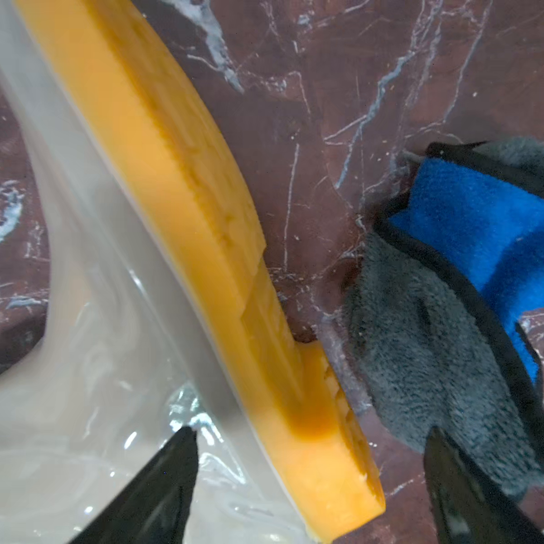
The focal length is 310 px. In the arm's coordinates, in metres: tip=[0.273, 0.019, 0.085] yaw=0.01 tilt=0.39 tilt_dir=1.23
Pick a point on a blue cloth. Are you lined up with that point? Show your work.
Blue cloth: at (522, 248)
Going straight down, the gripper lands at: (301, 393)
Error right in the picture: about 0.093 m
Error up in the picture: about 0.055 m
Picture right, in the arm's axes = (cos(yaw), sin(yaw)) = (cos(0.01), sin(0.01)) = (1.000, 0.010)
Picture up, in the arm's axes = (-sin(yaw), cos(yaw)) = (-0.010, 1.000)
Move = error right * picture right + error up * picture up = 0.093 * (1.000, 0.010) + 0.055 * (-0.010, 1.000) = (0.092, 0.056) m
Target = tip + move = (0.273, 0.019) + (0.092, 0.056) = (0.365, 0.075) m
Length of the move = sqrt(0.092^2 + 0.056^2) = 0.108 m
Lined up (within 0.02 m)? 0.108 >= 0.02, so no
